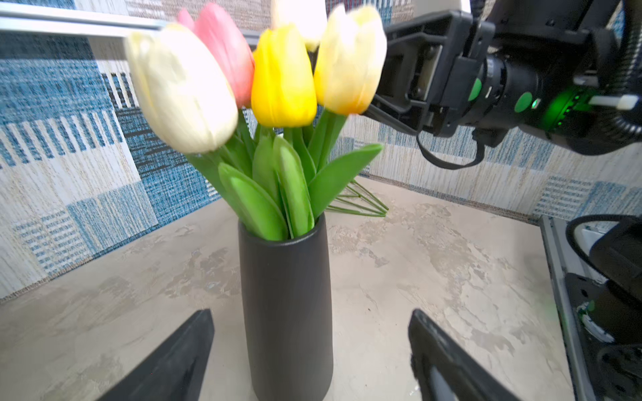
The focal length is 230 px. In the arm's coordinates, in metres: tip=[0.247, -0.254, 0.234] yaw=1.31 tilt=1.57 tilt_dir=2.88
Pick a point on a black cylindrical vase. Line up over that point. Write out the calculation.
Black cylindrical vase: at (286, 268)
Going straight down, the gripper lands: below the picture
Error right in the picture ≈ -0.015 m
Error up in the picture ≈ 0.056 m
Picture right, in the arm's axes = (cos(yaw), sin(yaw)) = (cos(1.31), sin(1.31)) = (0.258, 0.966)
Picture up, in the arm's axes = (-sin(yaw), cos(yaw)) = (-0.966, 0.258)
Move = error right × picture right + error up × picture up = -0.015 × (0.258, 0.966) + 0.056 × (-0.966, 0.258) = (-0.058, 0.000) m
New position = tip + move = (0.247, -0.254) + (-0.058, 0.000) = (0.189, -0.254) m
Distance to move = √((-0.058)² + 0.000²) = 0.058 m
Lined up before the move (within 0.02 m)? 0.058 ≥ 0.02, so no
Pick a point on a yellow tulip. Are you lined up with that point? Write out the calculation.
Yellow tulip: at (353, 46)
Going straight down, the gripper lands: below the picture
Error right in the picture ≈ 0.025 m
Error up in the picture ≈ 0.055 m
Picture right, in the arm's axes = (cos(yaw), sin(yaw)) = (cos(1.31), sin(1.31)) = (0.258, 0.966)
Picture up, in the arm's axes = (-sin(yaw), cos(yaw)) = (-0.966, 0.258)
Move = error right × picture right + error up × picture up = 0.025 × (0.258, 0.966) + 0.055 × (-0.966, 0.258) = (-0.047, 0.038) m
New position = tip + move = (0.247, -0.254) + (-0.047, 0.038) = (0.200, -0.216) m
Distance to move = √((-0.047)² + 0.038²) = 0.060 m
Lined up (within 0.02 m)? 0.060 ≥ 0.02, so no
